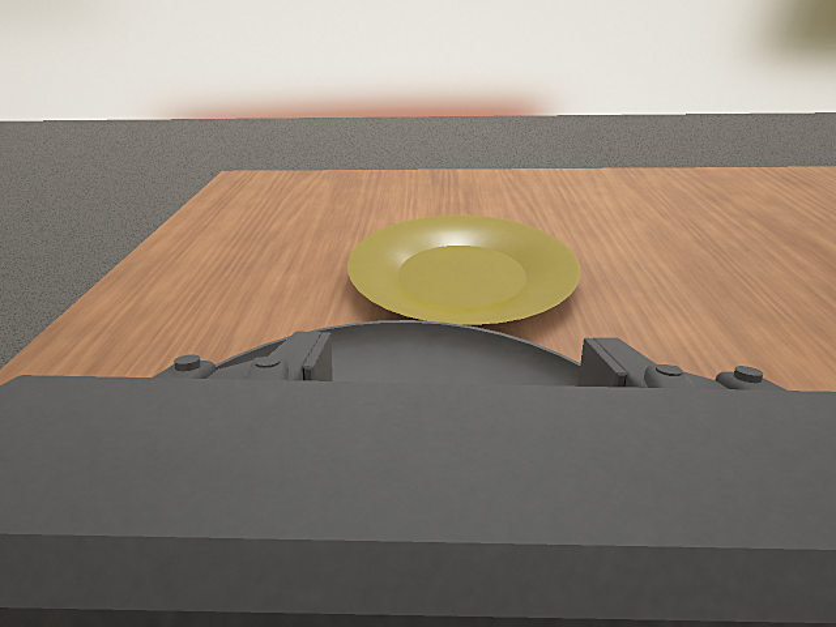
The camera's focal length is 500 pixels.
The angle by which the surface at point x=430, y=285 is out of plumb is 90 deg.
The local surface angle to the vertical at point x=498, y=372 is 70 deg.
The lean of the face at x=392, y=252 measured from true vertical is 69 deg.
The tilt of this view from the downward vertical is 56 deg.
